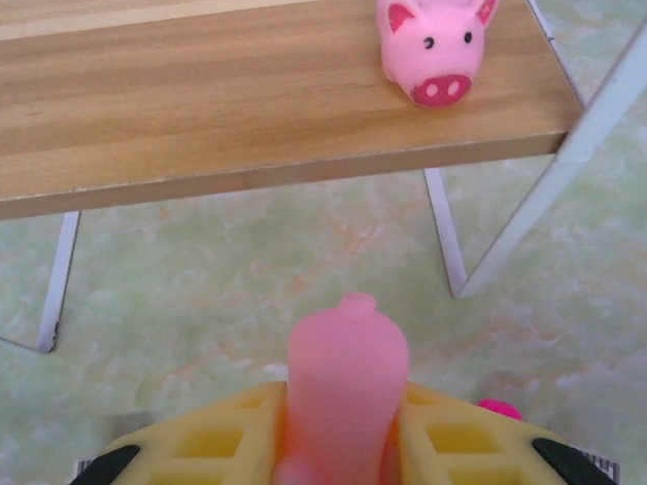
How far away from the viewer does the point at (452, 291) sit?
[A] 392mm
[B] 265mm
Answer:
[B] 265mm
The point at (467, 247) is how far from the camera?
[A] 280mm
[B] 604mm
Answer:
[A] 280mm
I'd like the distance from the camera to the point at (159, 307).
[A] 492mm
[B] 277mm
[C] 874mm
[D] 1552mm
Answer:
[B] 277mm
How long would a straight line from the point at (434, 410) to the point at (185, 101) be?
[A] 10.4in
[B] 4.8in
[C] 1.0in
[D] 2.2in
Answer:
[B] 4.8in
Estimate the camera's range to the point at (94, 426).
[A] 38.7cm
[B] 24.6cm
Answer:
[B] 24.6cm
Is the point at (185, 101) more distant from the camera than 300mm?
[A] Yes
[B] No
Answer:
[B] No
